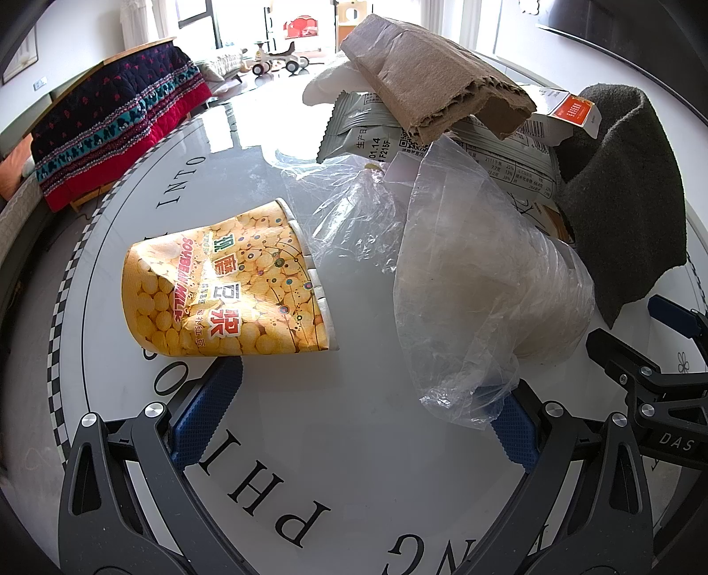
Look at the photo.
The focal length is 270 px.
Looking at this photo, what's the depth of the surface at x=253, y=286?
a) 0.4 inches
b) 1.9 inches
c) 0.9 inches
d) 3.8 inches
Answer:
d)
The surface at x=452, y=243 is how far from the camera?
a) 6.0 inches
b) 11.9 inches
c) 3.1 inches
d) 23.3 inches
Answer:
c)
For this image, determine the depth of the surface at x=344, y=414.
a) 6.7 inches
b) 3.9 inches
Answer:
b)
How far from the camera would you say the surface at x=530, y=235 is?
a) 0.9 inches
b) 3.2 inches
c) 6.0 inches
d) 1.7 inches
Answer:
b)
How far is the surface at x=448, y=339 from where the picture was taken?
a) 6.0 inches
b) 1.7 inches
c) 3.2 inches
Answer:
c)
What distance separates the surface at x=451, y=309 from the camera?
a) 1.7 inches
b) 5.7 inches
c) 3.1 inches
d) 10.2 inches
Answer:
c)
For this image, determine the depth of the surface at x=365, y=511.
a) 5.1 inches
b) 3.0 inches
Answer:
b)
